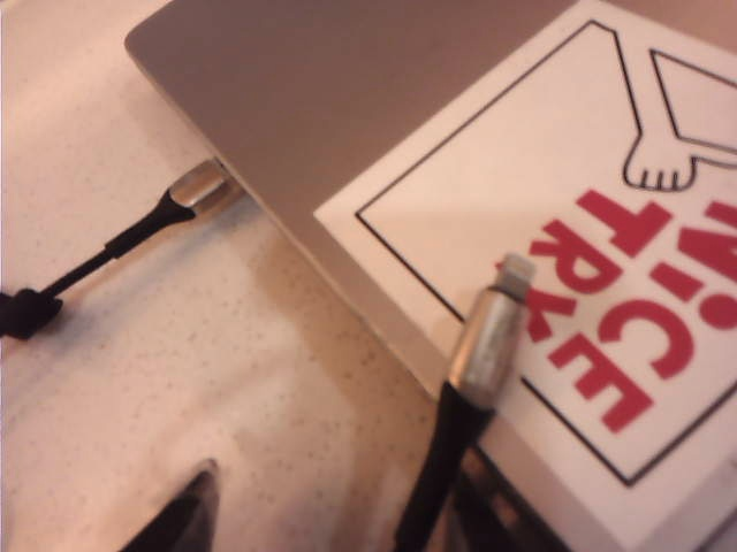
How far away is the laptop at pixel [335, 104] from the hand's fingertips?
9.8 centimeters

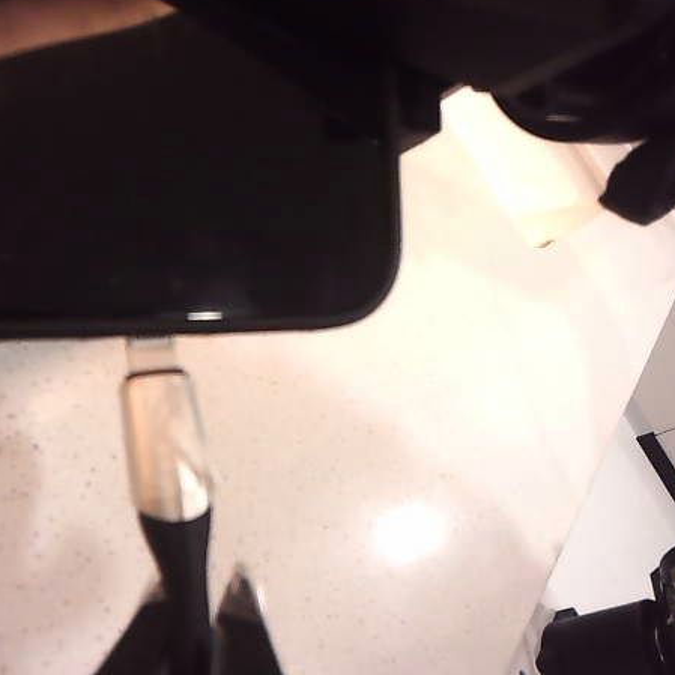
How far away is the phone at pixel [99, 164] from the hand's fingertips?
5.9 centimeters

